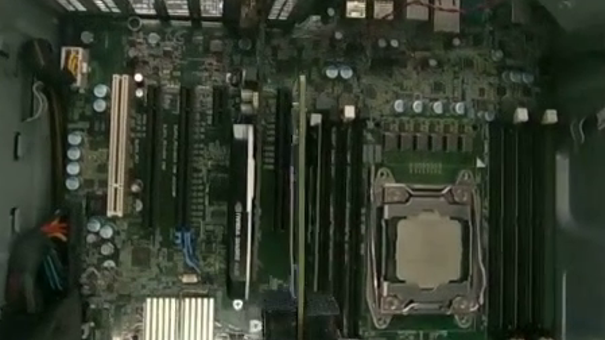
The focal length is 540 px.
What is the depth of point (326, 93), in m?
0.349
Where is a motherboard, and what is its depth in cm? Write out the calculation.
Location: (340, 173)
Edges: (64, 185), (551, 182)
Size in pixels = √((551 - 64)² + (185 - 182)²) = 487 px
Physical size ≈ 31.7 cm
Distance from the camera = focal length × physical size / size in pixels = 540 × 31.7 / 487 = 35.1 cm
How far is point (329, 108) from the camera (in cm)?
33.3
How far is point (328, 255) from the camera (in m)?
0.342
